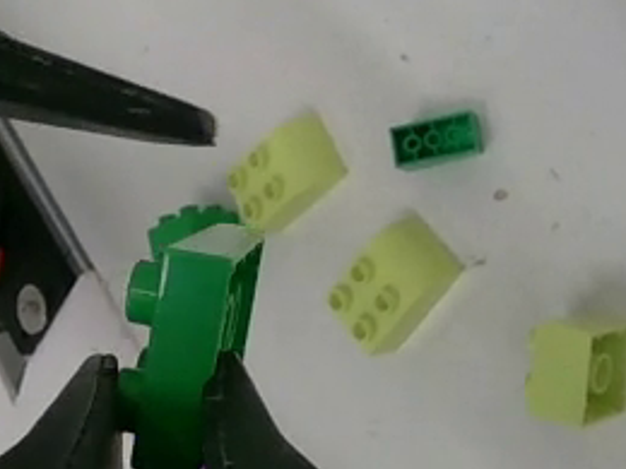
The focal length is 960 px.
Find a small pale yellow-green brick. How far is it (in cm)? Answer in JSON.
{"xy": [403, 272], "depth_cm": 36.5}
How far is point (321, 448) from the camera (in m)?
0.423
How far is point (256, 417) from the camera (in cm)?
11.3
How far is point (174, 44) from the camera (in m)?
0.484
